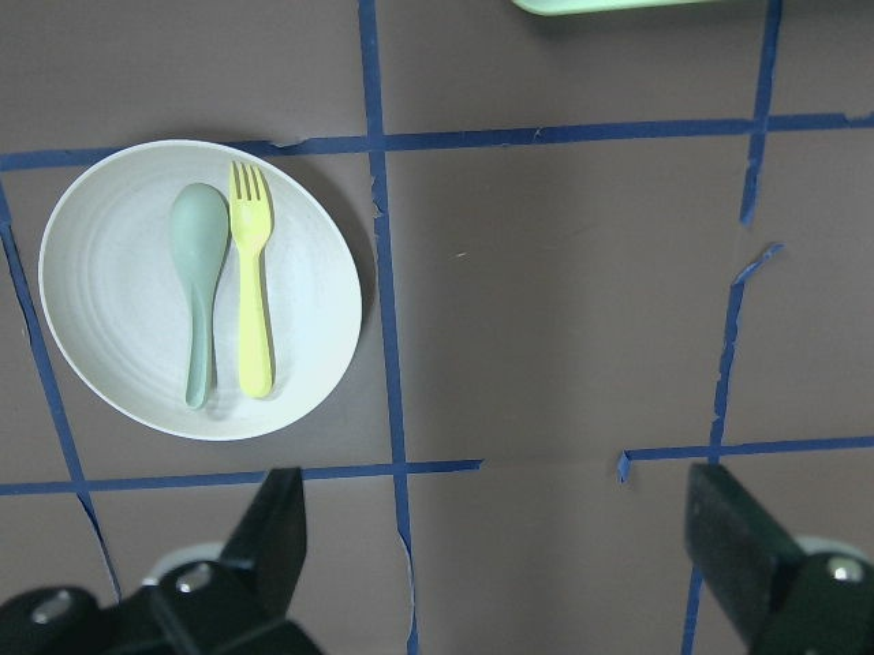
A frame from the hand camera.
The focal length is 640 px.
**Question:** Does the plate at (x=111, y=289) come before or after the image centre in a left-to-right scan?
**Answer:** Before.

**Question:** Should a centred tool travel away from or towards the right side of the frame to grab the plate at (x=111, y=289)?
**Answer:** Away from.

